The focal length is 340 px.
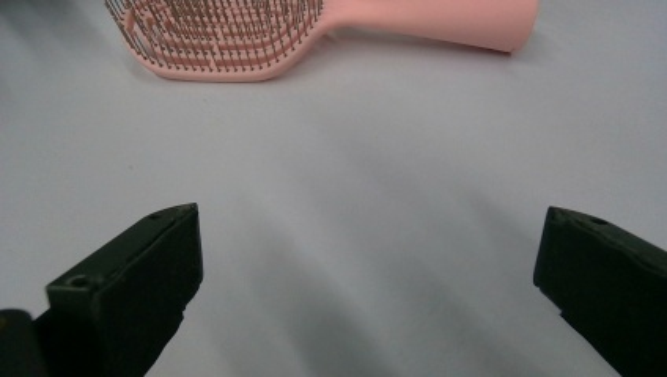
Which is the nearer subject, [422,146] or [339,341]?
[339,341]

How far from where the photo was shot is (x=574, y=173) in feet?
0.477

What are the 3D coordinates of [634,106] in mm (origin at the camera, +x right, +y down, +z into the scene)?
(143, -39, 161)

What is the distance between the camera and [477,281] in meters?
0.125

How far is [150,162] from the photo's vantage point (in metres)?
0.166

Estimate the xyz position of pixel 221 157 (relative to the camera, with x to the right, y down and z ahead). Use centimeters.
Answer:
(-5.4, -1.5, 16.4)

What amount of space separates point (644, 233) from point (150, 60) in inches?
9.66

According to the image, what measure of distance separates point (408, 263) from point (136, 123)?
156mm

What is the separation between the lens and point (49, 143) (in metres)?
0.179

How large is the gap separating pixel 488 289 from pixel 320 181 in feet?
0.260

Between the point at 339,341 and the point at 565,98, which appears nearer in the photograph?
the point at 339,341

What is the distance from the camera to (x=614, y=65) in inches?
6.90

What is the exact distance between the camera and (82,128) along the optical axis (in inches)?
7.19

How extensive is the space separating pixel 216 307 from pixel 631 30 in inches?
9.97

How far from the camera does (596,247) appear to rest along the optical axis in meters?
0.070

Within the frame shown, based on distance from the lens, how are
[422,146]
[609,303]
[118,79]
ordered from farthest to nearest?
[118,79] → [422,146] → [609,303]

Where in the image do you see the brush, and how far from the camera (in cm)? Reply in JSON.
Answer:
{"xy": [315, 27], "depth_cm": 18.0}

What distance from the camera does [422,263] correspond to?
130mm
